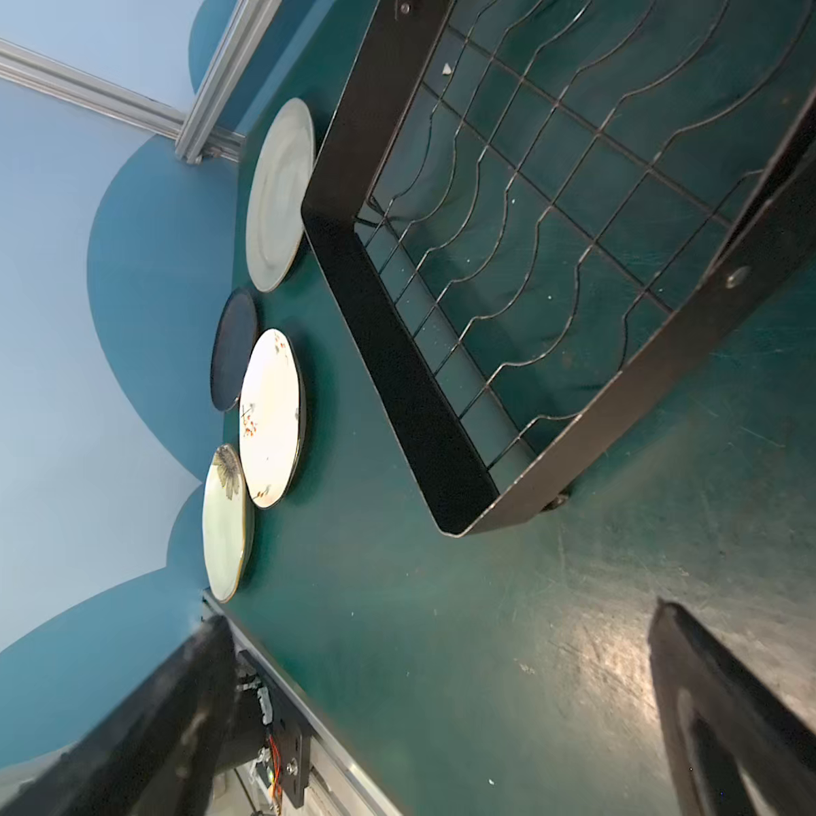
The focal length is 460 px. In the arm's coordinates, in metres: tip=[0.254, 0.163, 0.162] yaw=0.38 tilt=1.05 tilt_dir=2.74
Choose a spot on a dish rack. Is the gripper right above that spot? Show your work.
Dish rack: pixel (587, 168)
Spot straight below the gripper: (713, 548)
Error right in the image ≈ -0.039 m
Error up in the image ≈ 0.177 m
Image right, in the arm's axes = (cos(yaw), sin(yaw)) = (cos(0.38), sin(0.38)) = (0.929, 0.371)
Image up, in the arm's axes = (-sin(yaw), cos(yaw)) = (-0.371, 0.929)
Move = error right × image right + error up × image up = -0.039 × (0.929, 0.371) + 0.177 × (-0.371, 0.929) = (-0.102, 0.150) m
New position = tip + move = (0.254, 0.163) + (-0.102, 0.150) = (0.152, 0.313) m
Length of the move = √((-0.102)² + 0.150²) = 0.181 m
Lined up (within 0.02 m)? 0.181 ≥ 0.02, so no
